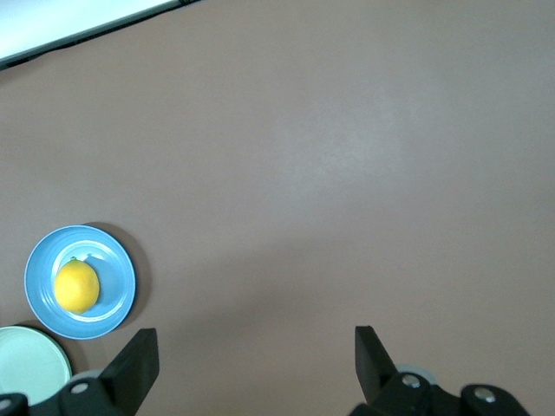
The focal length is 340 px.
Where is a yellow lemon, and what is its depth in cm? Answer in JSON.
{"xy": [76, 286], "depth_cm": 53.2}
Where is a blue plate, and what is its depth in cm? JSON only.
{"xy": [114, 302], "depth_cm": 58.0}
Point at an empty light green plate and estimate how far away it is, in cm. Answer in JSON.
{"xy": [30, 366], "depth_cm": 59.6}
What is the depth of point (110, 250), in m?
0.578
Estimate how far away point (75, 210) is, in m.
0.591
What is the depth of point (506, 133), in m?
0.535
